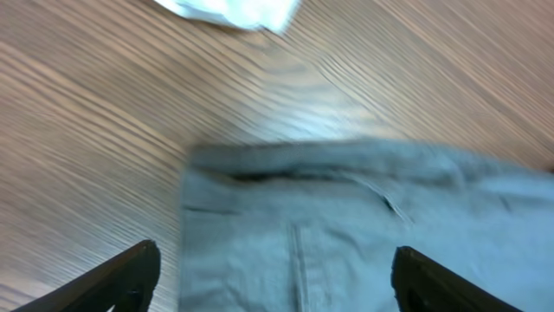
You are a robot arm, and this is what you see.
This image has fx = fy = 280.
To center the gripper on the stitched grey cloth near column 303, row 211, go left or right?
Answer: right
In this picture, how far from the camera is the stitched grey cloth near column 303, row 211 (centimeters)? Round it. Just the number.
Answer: 27
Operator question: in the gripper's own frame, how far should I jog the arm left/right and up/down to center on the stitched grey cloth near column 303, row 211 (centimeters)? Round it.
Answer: right 2; down 9
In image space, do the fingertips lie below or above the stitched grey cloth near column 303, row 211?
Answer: below
